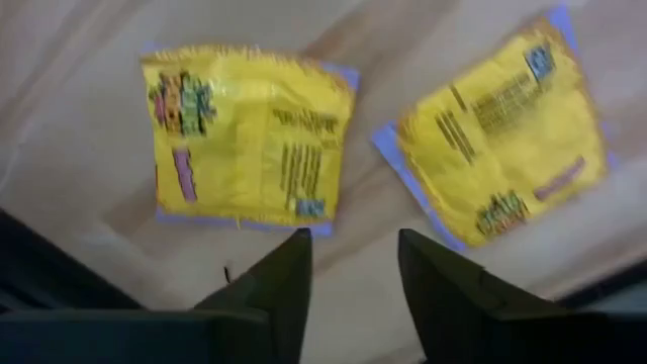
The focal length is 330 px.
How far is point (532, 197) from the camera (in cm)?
14.9
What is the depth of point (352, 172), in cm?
14.5
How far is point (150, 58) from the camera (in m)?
0.12
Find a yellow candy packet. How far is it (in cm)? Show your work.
Pixel: (250, 106)
Edge pixels: (152, 128), (342, 146)
Size in the image = √((342 − 152)² + (146 − 128)²) = 191 px
True size ≈ 7.4 cm
Depth = focal length × true size ÷ size in the image = 330 × 7.4 ÷ 191 = 12.8 cm
